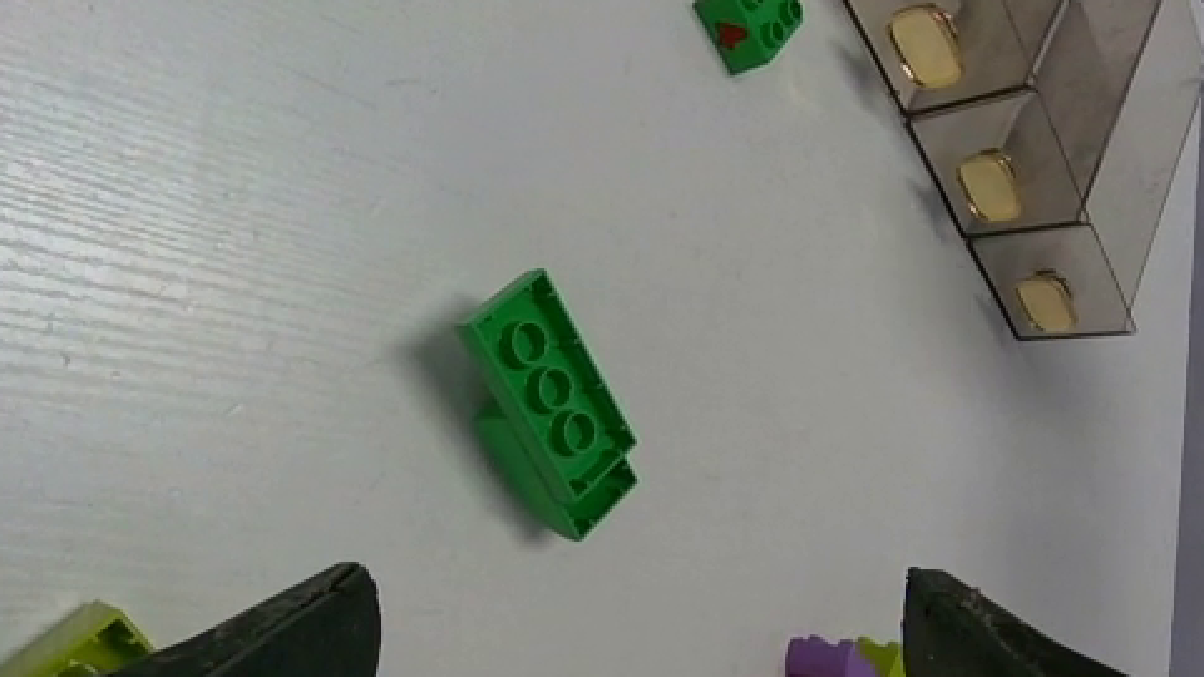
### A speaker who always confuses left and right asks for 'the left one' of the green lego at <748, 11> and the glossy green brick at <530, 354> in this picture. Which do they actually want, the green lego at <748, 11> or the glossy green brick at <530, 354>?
The green lego

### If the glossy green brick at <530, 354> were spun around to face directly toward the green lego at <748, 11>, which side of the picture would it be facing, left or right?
Right

